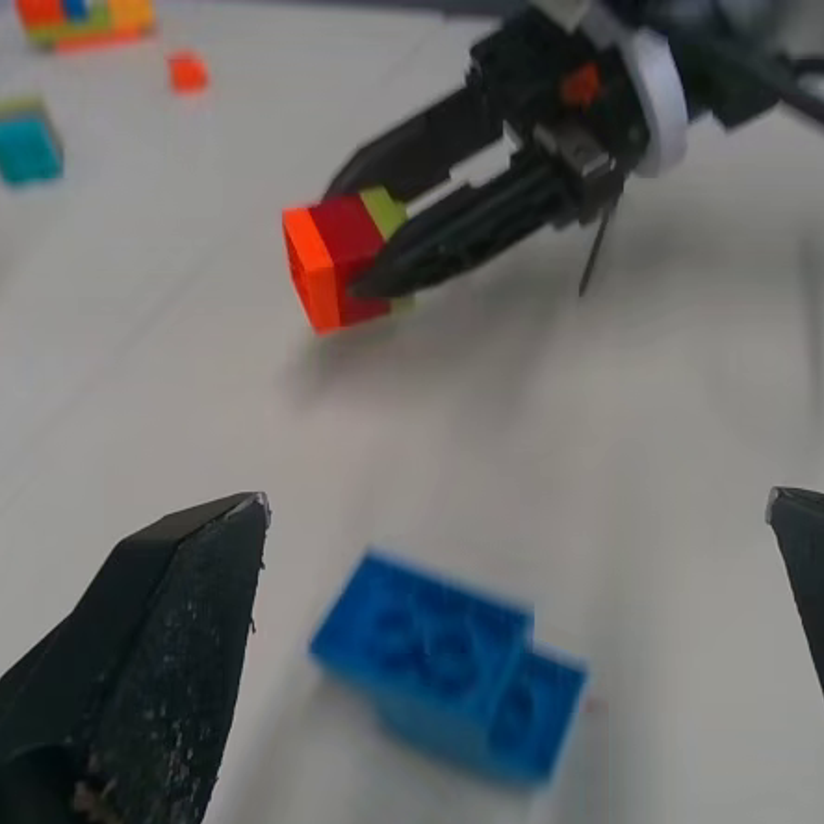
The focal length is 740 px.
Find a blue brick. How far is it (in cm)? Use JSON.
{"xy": [25, 149], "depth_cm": 40.7}
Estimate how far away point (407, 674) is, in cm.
16.3
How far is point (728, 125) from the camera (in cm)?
23.9
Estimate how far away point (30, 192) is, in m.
0.41
